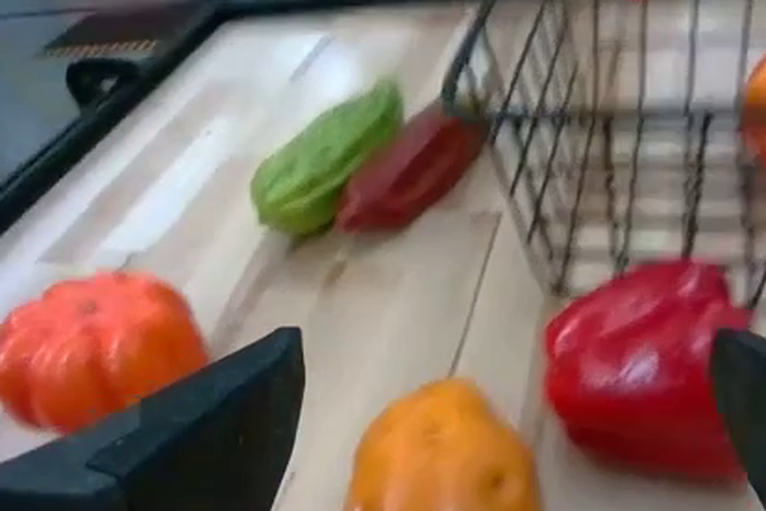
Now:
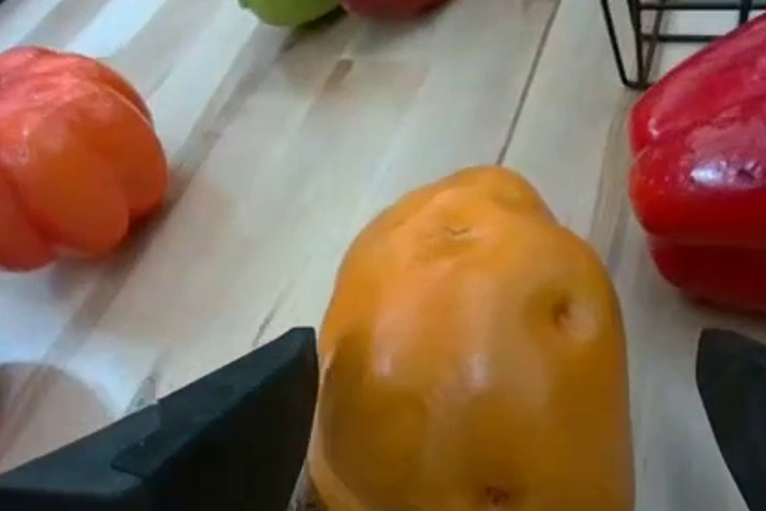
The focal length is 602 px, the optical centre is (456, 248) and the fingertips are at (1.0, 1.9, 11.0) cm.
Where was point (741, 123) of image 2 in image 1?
[606, 351]
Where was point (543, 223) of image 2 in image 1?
[487, 423]
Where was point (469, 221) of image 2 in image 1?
[441, 423]
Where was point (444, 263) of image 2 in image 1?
[426, 453]
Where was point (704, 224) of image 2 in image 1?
[588, 414]
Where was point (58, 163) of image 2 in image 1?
[135, 366]
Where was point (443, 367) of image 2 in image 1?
out of view
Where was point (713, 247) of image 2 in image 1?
[597, 426]
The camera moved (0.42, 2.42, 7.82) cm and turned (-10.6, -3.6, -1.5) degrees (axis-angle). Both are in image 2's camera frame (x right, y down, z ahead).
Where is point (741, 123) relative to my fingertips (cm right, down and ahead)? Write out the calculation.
Match in image 1: (606, 351)
Lens distortion: small
Corrected for the turn = (606, 351) rotated by (10.6, 3.6, 1.5) degrees = (643, 244)
Disparity in y = 244 - 123 = 121 px
Pixels from centre = 244 - 248 = -4 px
Depth = (focal length * move down - pixels from centre * move ahead) / disparity = (602 * 2.42 - (-4) * 7.82) / 121 = (1456.84 - (-31.28)) / 121 = 1488.12 / 121 = 12.3 cm
Right of the camera = (x - centre x) * depth / focal length = (741 - 456) * 12.3 / 602 = 5.8 cm
Down from the camera = (y - centre y) * depth / focal length = (123 - 248) * 12.3 / 602 = -2.6 cm
Offset = (right, down, depth) - fingertips = (5.8, -2.6, 12.3) - (1.0, 1.9, 11.0) = (4.8, -4.5, 1.3) cm
If I closed now, would that point be between the fingertips? no
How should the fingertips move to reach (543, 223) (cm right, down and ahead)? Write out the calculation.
Match in image 1: (487, 423)
Lens distortion: small
Corrected for the turn = (487, 423) rotated by (10.6, 3.6, 1.5) degrees = (520, 309)
Disparity in y = 309 - 223 = 86 px
Pixels from centre = 309 - 248 = 61 px
Depth = (focal length * move down - pixels from centre * move ahead) / disparity = (602 * 2.42 - 61 * 7.82) / 86 = (1456.84 - 477.02) / 86 = 979.82 / 86 = 11.4 cm
Right of the camera = (x - centre x) * depth / focal length = (543 - 456) * 11.4 / 602 = 1.6 cm
Down from the camera = (y - centre y) * depth / focal length = (223 - 248) * 11.4 / 602 = -0.5 cm
Offset = (right, down, depth) - fingertips = (1.6, -0.5, 11.4) - (1.0, 1.9, 11.0) = (0.6, -2.4, 0.4) cm
If I closed now, would that point be between the fingertips? no
